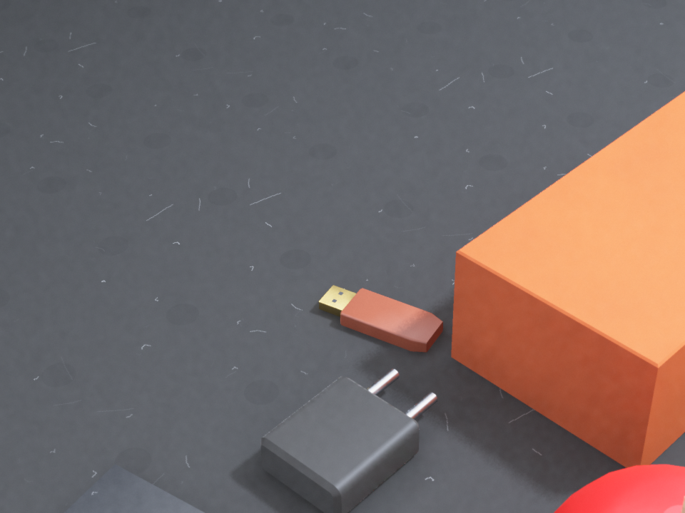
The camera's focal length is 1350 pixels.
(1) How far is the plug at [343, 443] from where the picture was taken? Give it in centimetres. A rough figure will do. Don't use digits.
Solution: Forty-eight centimetres.
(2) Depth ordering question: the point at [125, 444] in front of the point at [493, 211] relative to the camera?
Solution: Yes.
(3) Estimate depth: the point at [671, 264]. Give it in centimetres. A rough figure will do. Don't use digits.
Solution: Forty-nine centimetres.
